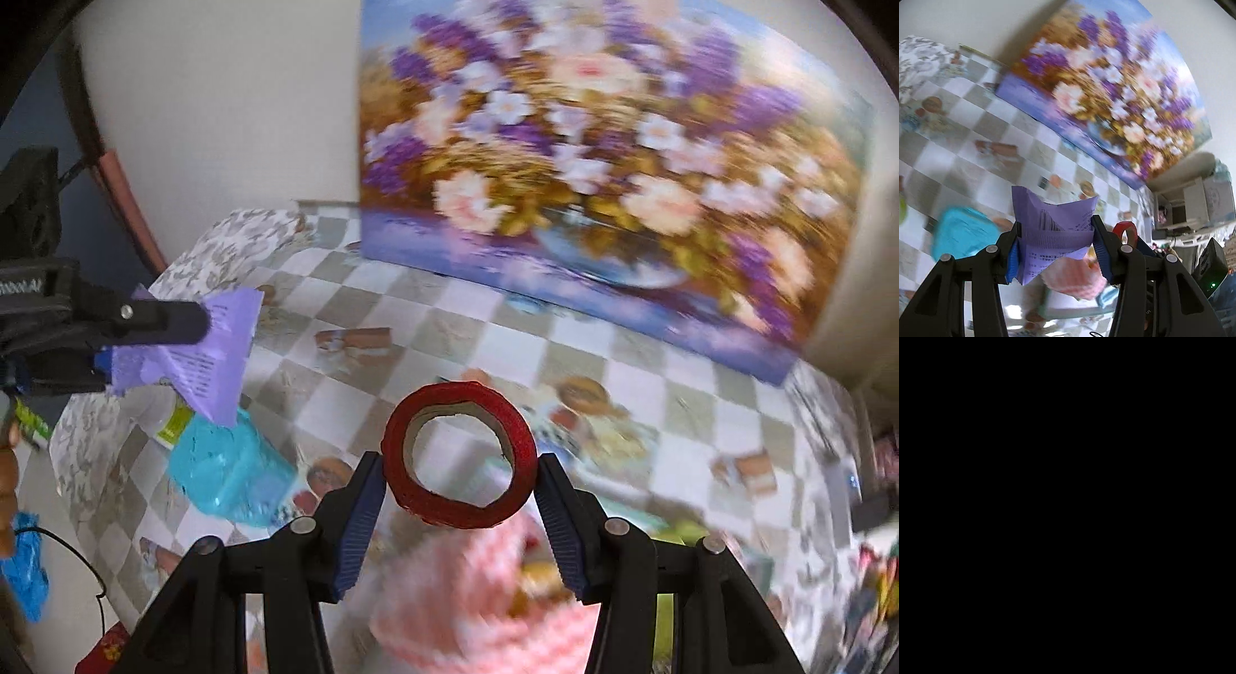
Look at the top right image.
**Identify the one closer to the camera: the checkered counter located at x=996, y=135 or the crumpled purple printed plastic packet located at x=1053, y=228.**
the crumpled purple printed plastic packet

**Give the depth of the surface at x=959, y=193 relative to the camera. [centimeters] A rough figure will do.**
roughly 22 cm

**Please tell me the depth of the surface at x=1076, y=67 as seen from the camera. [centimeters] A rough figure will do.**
roughly 29 cm

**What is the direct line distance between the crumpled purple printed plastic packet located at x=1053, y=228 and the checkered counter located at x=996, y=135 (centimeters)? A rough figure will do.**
roughly 28 cm

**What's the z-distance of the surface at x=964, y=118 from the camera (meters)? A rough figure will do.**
roughly 0.27 m

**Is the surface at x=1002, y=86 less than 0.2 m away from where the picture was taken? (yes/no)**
no

